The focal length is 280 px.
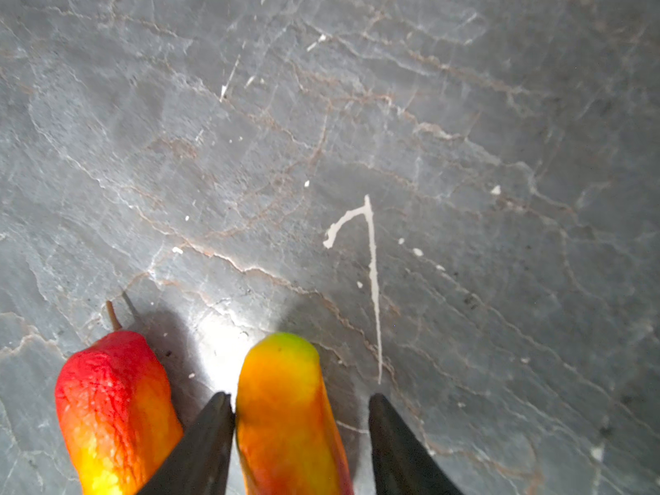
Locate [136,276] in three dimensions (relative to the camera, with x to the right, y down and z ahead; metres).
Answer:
(-0.092, 0.013, 0.124)

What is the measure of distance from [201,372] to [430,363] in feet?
0.322

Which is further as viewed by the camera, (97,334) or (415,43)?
(97,334)

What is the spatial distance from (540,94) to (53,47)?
0.213 m

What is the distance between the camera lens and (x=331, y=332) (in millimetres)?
115

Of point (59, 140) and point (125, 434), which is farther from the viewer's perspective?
point (59, 140)

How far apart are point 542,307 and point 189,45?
6.77 inches

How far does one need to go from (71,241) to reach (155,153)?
0.203ft

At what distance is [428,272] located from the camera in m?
0.110

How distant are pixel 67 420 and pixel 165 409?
3.4cm

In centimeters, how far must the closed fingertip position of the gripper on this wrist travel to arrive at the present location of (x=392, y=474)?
3.4

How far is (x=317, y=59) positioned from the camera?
0.111 metres

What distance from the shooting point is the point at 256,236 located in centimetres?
11.6

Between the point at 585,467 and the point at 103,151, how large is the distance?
9.04 inches

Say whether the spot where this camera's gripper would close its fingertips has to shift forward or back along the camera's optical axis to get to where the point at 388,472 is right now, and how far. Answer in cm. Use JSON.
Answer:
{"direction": "back", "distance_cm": 1.8}

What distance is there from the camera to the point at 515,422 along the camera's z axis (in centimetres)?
10.9

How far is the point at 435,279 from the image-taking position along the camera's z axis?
11.0cm

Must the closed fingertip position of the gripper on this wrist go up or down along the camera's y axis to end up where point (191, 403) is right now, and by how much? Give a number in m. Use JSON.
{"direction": "down", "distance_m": 0.018}

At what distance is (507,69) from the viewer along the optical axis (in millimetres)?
105

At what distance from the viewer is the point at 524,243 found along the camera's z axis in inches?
4.20

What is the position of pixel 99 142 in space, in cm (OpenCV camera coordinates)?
(-11.0, -4.7, 12.3)

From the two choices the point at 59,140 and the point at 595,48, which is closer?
the point at 595,48

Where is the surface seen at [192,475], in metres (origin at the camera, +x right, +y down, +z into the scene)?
(-0.031, 0.048, 0.060)

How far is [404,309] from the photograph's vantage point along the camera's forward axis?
0.111 metres

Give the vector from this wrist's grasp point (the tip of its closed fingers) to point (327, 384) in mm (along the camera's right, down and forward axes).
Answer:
(8, 3, 21)
